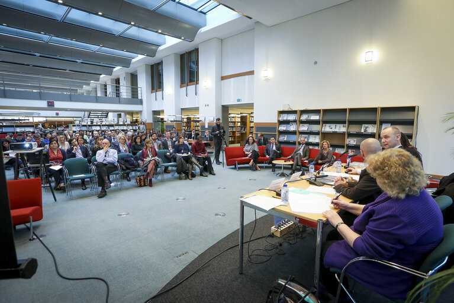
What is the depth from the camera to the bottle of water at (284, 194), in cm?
206.6
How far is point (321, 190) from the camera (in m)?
2.377
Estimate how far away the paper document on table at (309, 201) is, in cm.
202.3
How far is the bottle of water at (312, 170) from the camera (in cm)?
298.6
